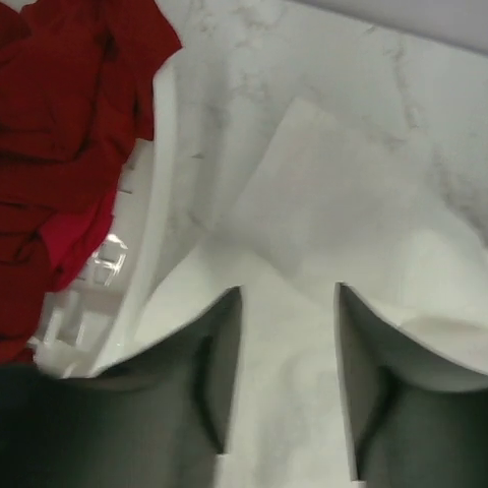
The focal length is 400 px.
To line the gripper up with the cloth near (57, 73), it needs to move 165 millimeters to the left.
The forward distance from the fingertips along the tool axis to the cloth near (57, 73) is 192 millimeters.
